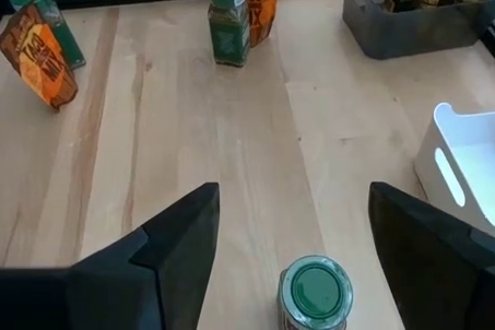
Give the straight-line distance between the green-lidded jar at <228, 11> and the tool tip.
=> About 0.351 m
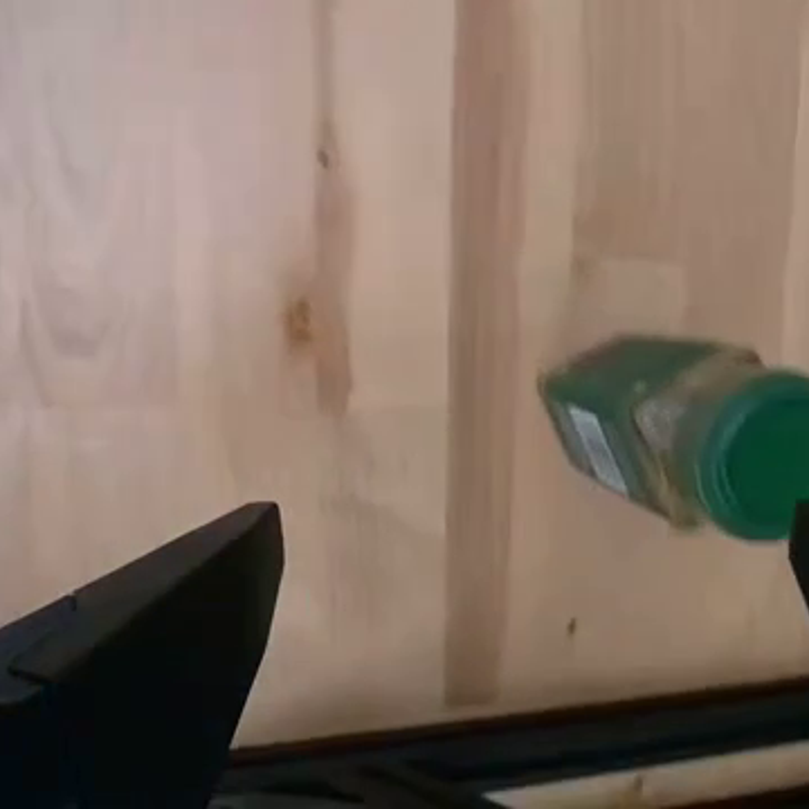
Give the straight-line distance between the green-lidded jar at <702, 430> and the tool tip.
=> About 0.089 m
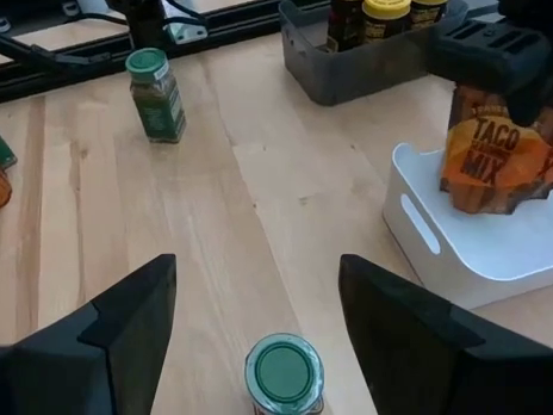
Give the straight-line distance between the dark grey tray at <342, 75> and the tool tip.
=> About 0.402 m
